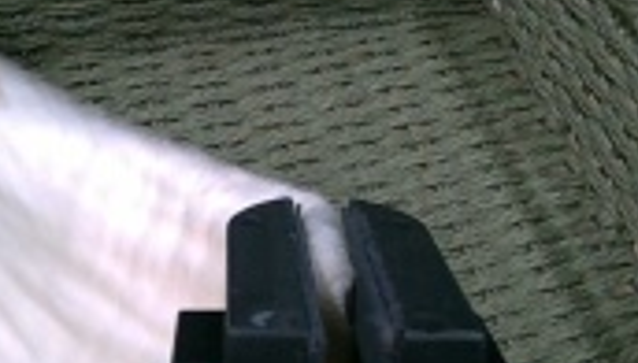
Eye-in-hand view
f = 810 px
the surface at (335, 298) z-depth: 9 centimeters
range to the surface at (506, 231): 31 centimeters
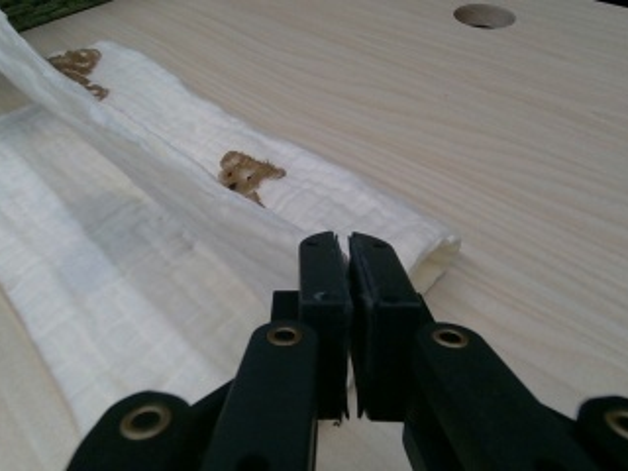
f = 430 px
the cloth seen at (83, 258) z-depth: 20 centimeters
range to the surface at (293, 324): 7 centimeters
